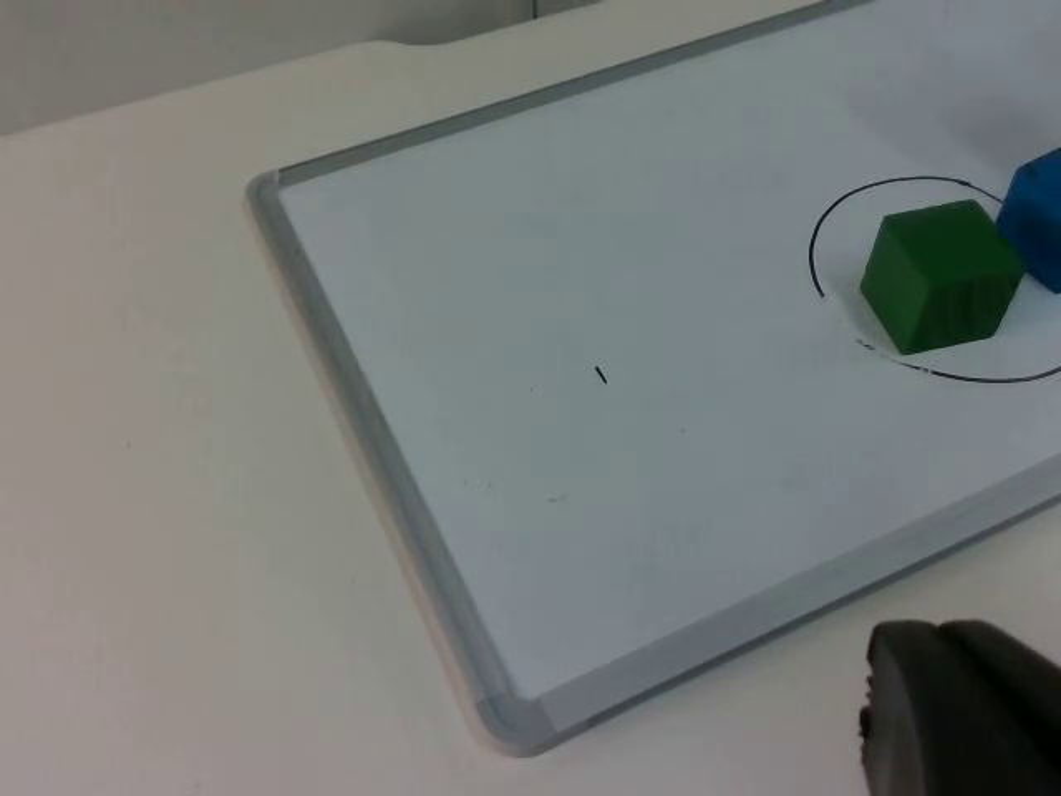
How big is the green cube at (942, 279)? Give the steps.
True span ≈ 6.9 cm
Edge pixels: (928, 207), (955, 344)
Span in pixels = √((955 - 928)² + (344 - 207)²) = 140 px
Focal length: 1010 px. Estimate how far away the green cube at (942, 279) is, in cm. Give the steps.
Depth = focal length × true span / span in pixels = 1010 × 6.9 / 140 = 49.8 cm
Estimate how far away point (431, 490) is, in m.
0.470
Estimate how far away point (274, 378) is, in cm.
52.1
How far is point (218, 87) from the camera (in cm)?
69.7
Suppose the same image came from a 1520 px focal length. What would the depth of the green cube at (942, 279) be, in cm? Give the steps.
Depth = focal length × true span / span in pixels = 1520 × 6.9 / 140 = 74.9 cm
